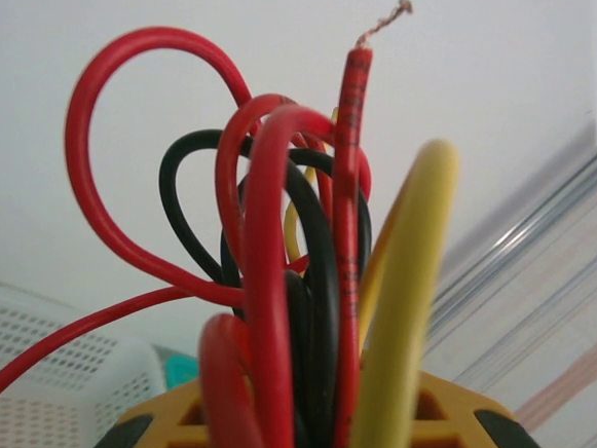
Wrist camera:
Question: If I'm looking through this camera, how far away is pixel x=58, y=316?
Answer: 47.2 cm.

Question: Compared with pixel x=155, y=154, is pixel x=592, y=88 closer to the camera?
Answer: No.

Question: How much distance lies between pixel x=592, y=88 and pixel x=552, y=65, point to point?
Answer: 14.6 cm.

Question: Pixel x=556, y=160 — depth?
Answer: 83.0 cm.

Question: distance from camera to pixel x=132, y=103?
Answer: 44.9 cm.

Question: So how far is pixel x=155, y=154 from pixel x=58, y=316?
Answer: 22.2 cm.

